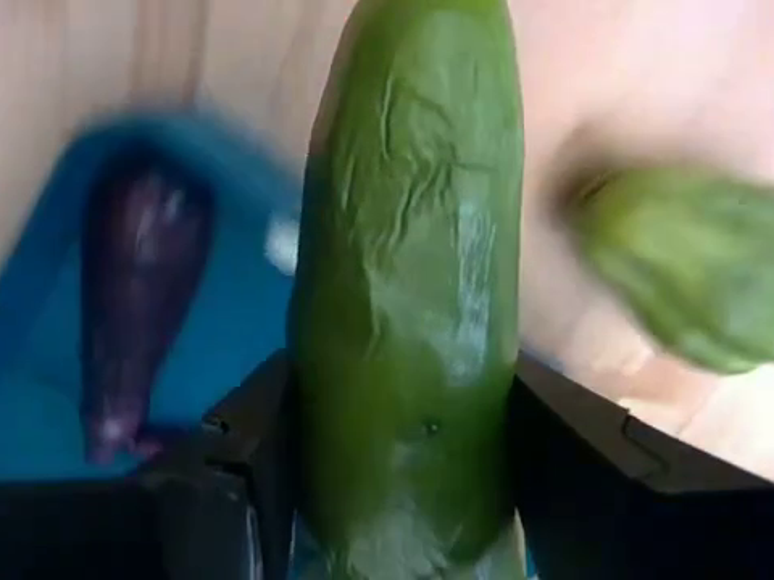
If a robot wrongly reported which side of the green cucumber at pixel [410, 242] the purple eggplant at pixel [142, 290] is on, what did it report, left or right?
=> right
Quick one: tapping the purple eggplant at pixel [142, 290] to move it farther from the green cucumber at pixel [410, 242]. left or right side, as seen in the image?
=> right
